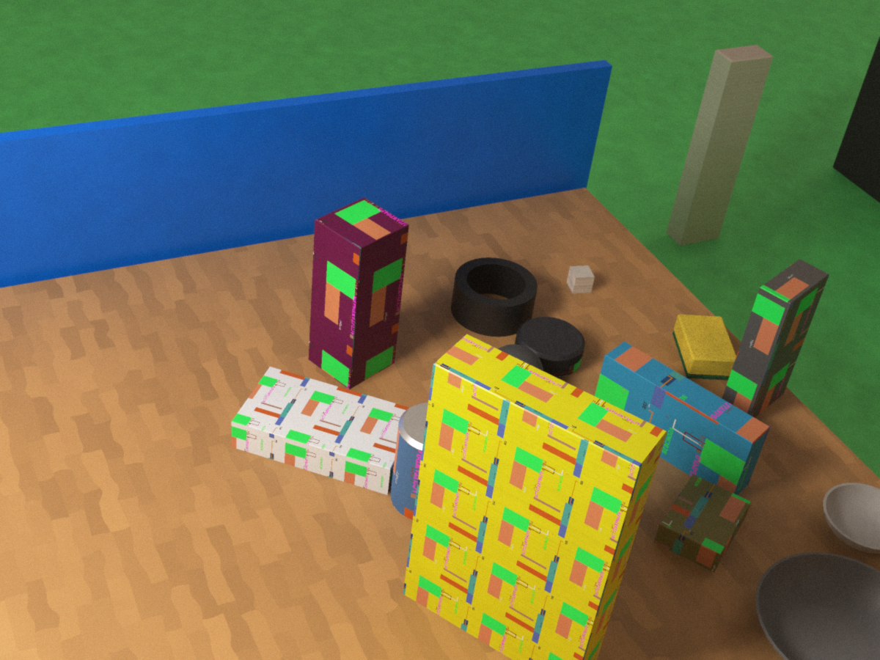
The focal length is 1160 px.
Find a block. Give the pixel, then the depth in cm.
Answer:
(580, 279), 155.2 cm

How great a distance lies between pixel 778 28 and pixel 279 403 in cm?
328.9

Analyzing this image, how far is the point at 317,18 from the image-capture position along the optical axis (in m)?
3.710

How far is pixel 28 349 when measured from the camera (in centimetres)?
136.1

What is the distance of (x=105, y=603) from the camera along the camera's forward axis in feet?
3.583

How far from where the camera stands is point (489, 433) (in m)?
0.959

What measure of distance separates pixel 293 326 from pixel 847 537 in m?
0.686

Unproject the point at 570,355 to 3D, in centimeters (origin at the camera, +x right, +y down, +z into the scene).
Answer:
(15.8, 3.1, 140.5)

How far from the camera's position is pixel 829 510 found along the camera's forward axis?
1269 mm

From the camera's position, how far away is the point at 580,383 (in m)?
1.419

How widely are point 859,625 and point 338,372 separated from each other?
62.5 cm

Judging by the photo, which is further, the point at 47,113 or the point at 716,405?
the point at 47,113

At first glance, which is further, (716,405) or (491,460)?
(716,405)

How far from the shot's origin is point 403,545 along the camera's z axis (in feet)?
3.891

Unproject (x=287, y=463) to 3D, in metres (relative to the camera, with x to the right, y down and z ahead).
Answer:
(-0.164, 0.144, 1.257)

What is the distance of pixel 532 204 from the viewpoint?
1732 millimetres

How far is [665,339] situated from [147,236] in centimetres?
68.4

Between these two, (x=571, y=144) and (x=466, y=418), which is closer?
(x=466, y=418)
